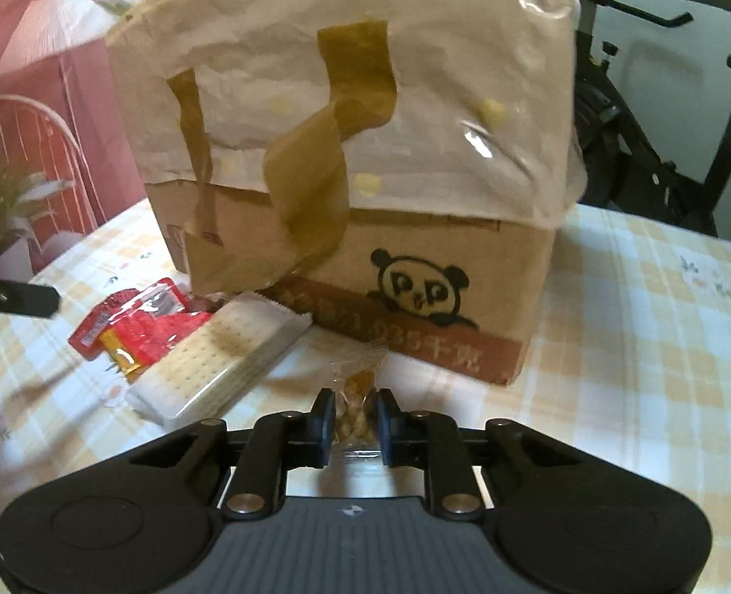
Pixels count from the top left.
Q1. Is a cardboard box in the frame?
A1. yes

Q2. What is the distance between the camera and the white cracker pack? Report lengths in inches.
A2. The distance between the camera and the white cracker pack comes out to 7.3in.

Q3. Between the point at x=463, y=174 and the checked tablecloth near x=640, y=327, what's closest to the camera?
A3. Weighing the point at x=463, y=174 against the checked tablecloth near x=640, y=327 for camera distance, the nearer is the point at x=463, y=174.

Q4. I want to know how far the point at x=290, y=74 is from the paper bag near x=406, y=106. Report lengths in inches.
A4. As the crow flies, the point at x=290, y=74 to the paper bag near x=406, y=106 is 2.1in.

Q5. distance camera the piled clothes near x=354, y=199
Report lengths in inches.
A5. I can't tell, because I don't see any piled clothes.

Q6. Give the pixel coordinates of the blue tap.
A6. I don't see any blue tap in this image.

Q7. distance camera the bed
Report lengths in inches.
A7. I don't see a bed.

